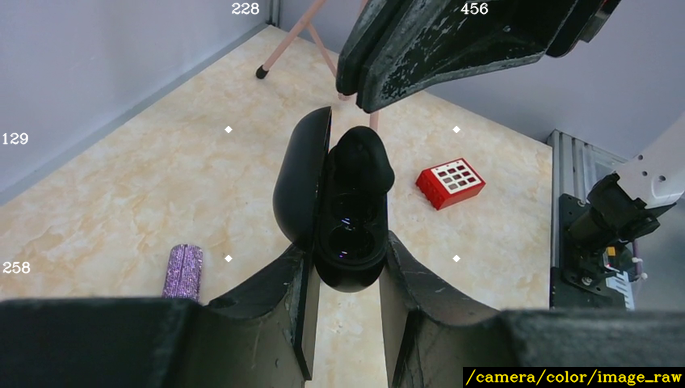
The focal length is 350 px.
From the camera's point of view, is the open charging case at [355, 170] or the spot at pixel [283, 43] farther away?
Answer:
spot at pixel [283, 43]
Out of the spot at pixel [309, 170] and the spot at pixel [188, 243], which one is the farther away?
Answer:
spot at pixel [188, 243]
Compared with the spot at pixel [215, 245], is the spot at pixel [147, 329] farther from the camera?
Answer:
No.
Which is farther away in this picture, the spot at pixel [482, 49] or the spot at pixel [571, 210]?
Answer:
spot at pixel [571, 210]
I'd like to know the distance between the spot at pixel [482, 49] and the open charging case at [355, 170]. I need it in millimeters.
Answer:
59
